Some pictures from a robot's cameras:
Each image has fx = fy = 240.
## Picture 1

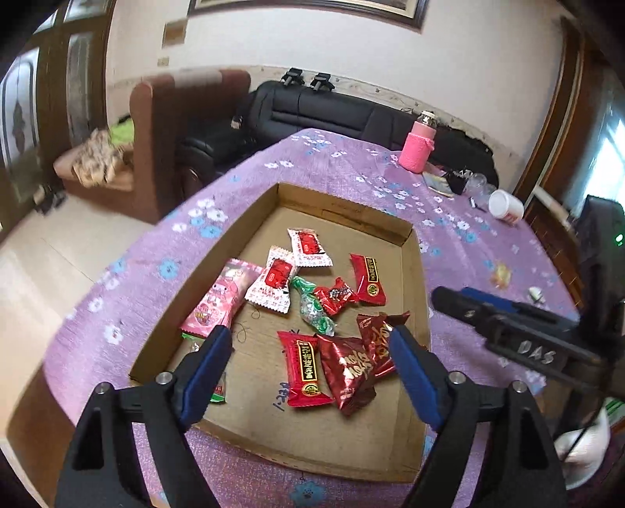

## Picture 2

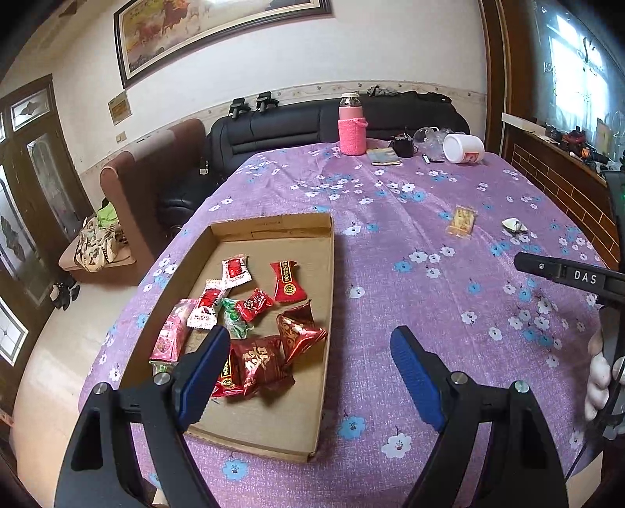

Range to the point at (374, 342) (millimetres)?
about 228 mm
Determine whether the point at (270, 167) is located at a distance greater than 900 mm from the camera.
no
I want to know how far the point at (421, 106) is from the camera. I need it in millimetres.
about 1234 mm
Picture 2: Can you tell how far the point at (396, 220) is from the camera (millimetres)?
about 377 mm
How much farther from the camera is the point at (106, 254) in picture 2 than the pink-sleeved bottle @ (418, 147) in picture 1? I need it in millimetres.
675 mm
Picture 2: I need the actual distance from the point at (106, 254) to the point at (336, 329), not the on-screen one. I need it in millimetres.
about 1779 mm
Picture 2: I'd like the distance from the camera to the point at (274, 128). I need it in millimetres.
about 1406 mm
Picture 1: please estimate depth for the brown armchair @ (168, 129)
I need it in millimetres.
about 973 mm
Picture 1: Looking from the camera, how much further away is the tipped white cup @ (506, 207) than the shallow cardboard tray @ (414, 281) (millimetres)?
about 242 mm
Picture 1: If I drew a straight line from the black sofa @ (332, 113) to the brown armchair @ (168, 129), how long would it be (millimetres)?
about 996 mm
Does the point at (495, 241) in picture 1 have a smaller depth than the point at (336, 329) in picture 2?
no
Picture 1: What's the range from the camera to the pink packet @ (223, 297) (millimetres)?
about 193 mm
